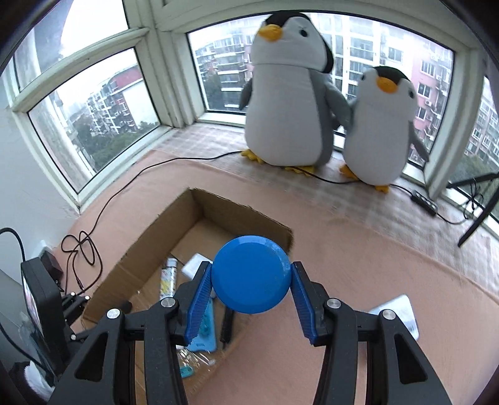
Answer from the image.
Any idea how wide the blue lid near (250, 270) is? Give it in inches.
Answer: 1.8 in
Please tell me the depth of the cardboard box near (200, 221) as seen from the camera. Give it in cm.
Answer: The depth is 29.7 cm.
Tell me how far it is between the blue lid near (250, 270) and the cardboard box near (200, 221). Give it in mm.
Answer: roughly 206 mm
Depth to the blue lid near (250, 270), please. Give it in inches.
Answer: Its depth is about 4.3 in.
